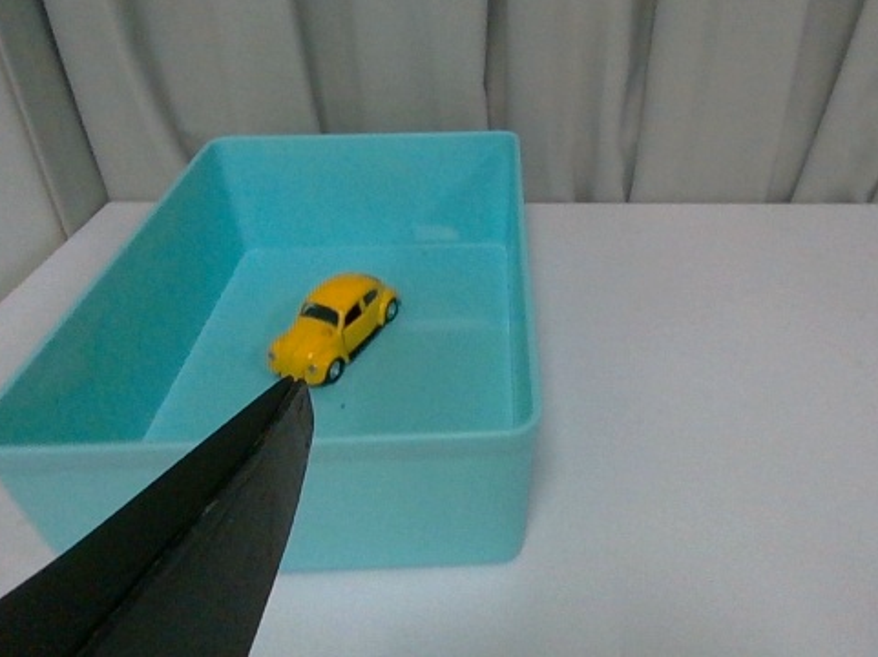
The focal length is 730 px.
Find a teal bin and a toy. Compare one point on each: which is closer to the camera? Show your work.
Teal bin: at (221, 256), depth ≈ 54.7 cm
Toy: at (347, 309), depth ≈ 45.5 cm
Depths: 45.5 < 54.7
Closer to the camera: toy
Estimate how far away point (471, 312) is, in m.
0.534
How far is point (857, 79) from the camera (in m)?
0.612
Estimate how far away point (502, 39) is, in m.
0.598
